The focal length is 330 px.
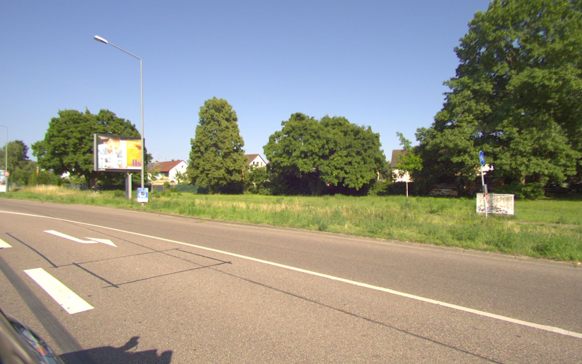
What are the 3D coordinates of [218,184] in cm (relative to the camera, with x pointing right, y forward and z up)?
(-1213, 5490, -47)

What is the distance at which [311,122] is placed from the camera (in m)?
38.3

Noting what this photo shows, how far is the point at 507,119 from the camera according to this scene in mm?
29097

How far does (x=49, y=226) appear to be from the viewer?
41.4ft

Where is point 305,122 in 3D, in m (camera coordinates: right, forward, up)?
(1.74, 39.39, 7.01)

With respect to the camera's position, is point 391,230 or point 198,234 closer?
point 391,230

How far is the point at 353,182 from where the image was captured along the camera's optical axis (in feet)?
123

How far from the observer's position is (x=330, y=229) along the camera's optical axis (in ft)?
34.4

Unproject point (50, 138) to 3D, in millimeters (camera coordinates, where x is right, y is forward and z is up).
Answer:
(-39277, 53475, 6910)

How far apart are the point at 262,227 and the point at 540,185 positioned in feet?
107

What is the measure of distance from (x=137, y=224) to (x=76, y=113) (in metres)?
60.3

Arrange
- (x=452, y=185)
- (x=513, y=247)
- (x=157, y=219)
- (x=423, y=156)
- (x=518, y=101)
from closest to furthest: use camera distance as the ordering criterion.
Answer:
(x=513, y=247)
(x=157, y=219)
(x=518, y=101)
(x=423, y=156)
(x=452, y=185)

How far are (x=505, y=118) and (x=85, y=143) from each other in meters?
59.9

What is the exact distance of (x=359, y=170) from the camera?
123 feet

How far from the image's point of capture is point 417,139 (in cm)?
3576

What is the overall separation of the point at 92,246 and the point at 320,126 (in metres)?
32.4

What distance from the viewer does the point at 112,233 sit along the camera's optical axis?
34.2ft

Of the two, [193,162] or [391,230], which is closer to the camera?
[391,230]

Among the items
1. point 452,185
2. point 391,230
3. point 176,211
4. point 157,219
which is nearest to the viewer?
point 391,230

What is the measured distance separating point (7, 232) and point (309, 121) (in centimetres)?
3353

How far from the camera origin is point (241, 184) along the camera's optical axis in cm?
5404

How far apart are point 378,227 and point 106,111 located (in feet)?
209
